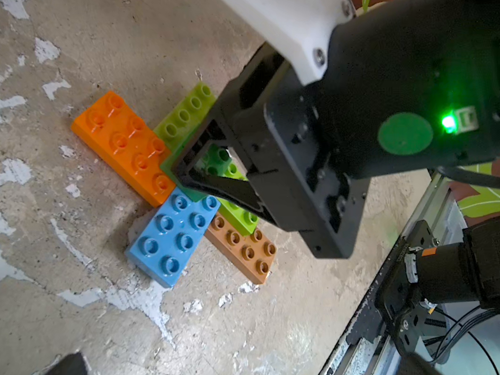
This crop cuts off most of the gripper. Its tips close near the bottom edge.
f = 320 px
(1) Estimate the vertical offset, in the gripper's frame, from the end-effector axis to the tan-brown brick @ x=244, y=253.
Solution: You'd move 0.052 metres down.
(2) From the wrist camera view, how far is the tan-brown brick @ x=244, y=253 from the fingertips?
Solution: Looks like 0.135 metres.
